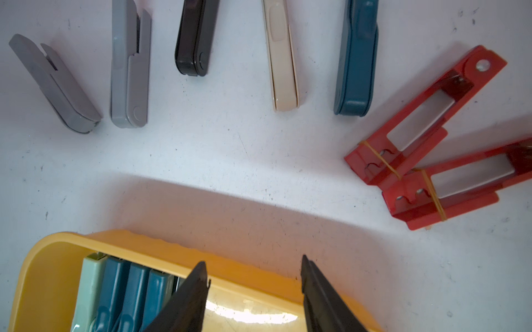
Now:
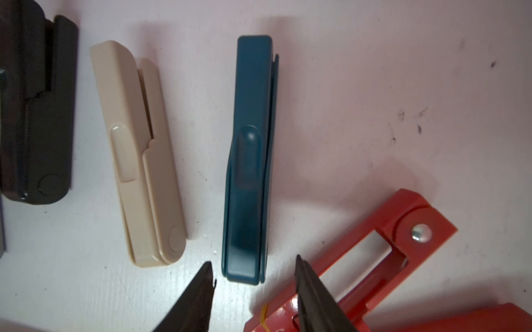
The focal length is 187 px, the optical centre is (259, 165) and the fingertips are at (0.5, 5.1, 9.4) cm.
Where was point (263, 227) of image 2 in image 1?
[373, 71]
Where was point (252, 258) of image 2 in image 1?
[366, 88]
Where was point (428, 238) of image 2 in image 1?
[487, 68]
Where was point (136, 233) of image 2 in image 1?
[280, 79]
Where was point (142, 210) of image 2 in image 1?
[287, 61]
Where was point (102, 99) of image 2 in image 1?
out of view
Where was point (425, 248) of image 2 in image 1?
[485, 75]
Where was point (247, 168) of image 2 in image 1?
[363, 30]
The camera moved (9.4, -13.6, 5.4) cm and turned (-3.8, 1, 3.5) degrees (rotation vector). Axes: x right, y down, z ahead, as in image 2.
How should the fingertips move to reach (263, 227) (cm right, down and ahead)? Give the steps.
Same point in image 1: (373, 71)
Lens distortion: small, but non-square pixels can throw off triangulation
Depth: about 11.9 cm
Right of the camera: about 0.3 cm
Down from the camera: about 3.6 cm
From the fingertips = (right, down, depth) - fingertips = (0.3, 3.6, 11.9) - (0.5, 5.1, 9.4) = (-0.2, -1.5, 2.5) cm
Between the fingers? no
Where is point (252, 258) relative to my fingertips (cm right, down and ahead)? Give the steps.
Same point in image 1: (366, 88)
Lens distortion: small
With the camera's turn undone = (366, 88) rotated by (3.8, -1, -3.5) degrees = (360, 67)
Disparity in y = 67 - 258 = -191 px
Pixels from centre = 67 - 165 = -98 px
Depth = (focal length * move down - pixels from centre * move ahead) / disparity = (187 * (-13.6) - (-98) * 5.4) / (-191) = (-2543.2 - (-529.2)) / (-191) = -2014 / (-191) = 10.5 cm
Right of the camera: about -0.4 cm
Down from the camera: about 4.9 cm
From the fingertips = (right, down, depth) - fingertips = (-0.4, 4.9, 10.5) - (0.5, 5.1, 9.4) = (-0.9, -0.2, 1.1) cm
Between the fingers? maybe
